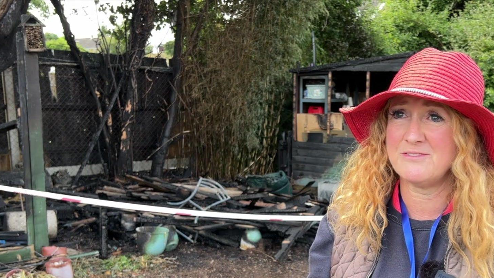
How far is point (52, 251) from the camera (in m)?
5.344
